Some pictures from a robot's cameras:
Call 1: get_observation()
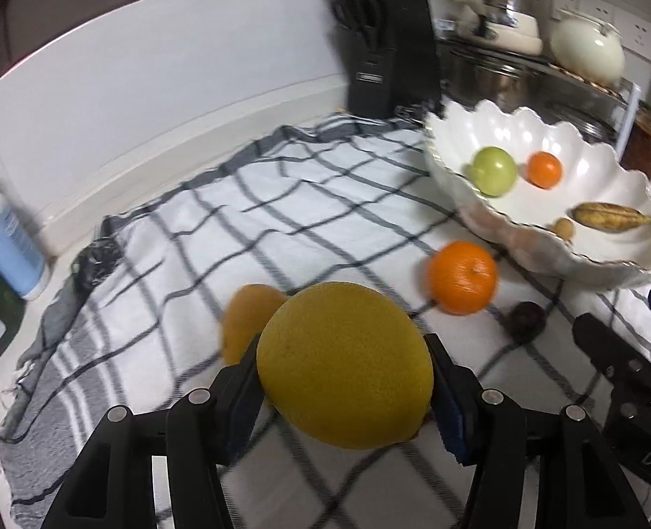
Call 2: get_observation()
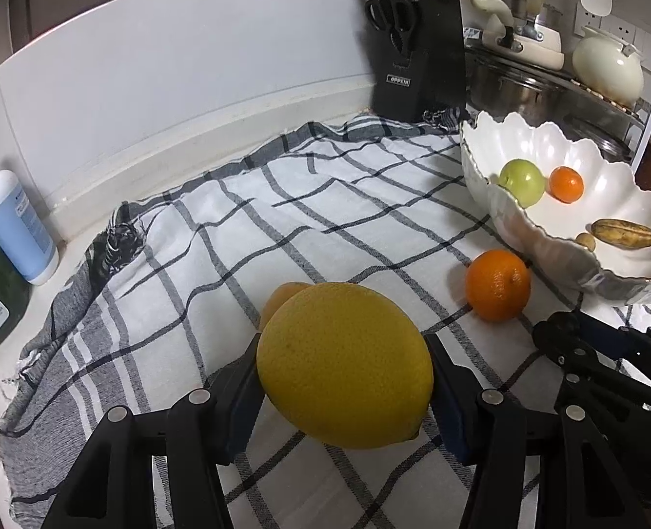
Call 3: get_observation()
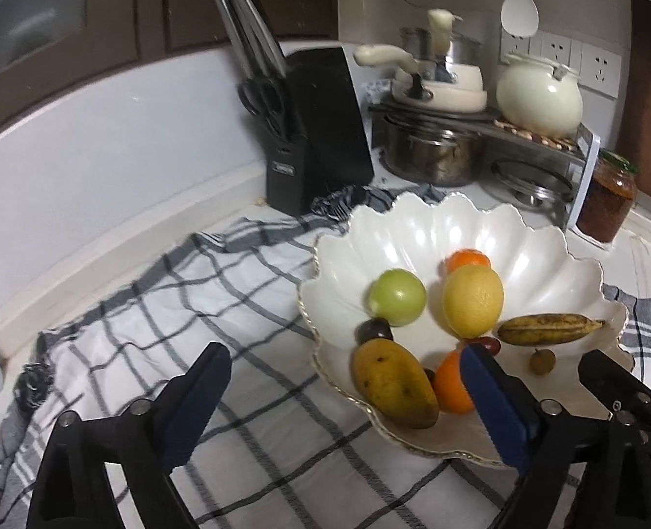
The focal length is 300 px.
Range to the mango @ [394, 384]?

0.158 metres

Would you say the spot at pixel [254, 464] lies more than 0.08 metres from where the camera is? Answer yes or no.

Yes

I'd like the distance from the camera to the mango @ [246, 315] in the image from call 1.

0.160 metres

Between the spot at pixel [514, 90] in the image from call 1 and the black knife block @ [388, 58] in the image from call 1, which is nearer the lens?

The black knife block @ [388, 58] in the image from call 1

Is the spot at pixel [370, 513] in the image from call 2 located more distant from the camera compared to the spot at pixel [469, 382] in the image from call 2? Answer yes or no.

Yes

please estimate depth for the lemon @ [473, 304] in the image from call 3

0.212 metres

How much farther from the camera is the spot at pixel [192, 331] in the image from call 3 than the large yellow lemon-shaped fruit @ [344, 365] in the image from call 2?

0.190 metres

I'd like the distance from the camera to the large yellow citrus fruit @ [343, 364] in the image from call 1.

0.077 metres

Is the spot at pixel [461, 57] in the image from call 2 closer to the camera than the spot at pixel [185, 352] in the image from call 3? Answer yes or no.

No

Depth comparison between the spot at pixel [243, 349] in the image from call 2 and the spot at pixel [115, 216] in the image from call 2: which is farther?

The spot at pixel [115, 216] in the image from call 2

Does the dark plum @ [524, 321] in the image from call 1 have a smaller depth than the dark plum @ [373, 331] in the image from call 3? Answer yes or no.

Yes

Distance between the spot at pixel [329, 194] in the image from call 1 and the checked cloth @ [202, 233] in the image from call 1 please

0.126 metres

